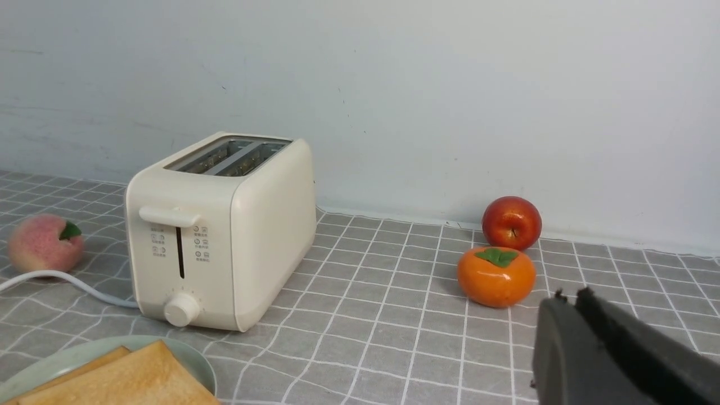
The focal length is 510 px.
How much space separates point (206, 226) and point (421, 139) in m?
0.411

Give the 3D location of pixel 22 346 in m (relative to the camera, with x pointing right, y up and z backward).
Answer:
(-0.345, -0.133, -0.506)

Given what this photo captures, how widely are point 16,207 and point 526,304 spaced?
80.5 centimetres

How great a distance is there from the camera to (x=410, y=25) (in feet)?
2.370

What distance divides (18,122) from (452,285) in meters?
0.862

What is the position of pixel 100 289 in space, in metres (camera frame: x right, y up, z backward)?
(-0.318, -0.092, -0.604)

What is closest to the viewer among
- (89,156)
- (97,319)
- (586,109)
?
(97,319)

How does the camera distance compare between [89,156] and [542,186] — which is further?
[89,156]

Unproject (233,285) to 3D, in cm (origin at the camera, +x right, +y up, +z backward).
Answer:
(-13.2, -7.1, -48.9)

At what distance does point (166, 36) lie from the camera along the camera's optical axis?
815 mm

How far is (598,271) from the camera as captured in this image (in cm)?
68.6

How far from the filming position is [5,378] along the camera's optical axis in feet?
1.516

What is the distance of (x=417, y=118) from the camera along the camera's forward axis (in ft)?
2.544

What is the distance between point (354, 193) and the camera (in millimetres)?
852

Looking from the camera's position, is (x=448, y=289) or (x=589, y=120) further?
(x=589, y=120)

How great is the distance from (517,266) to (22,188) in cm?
86.8

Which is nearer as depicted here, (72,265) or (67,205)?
(72,265)

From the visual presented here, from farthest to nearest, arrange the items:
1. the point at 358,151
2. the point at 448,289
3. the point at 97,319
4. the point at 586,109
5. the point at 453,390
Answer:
the point at 358,151 → the point at 586,109 → the point at 448,289 → the point at 97,319 → the point at 453,390

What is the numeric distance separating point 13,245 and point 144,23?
40.7cm

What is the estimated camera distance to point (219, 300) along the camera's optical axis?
1.633ft

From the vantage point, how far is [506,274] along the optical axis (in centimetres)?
56.8

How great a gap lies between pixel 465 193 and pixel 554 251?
160 millimetres

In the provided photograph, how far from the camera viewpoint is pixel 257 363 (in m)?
0.482
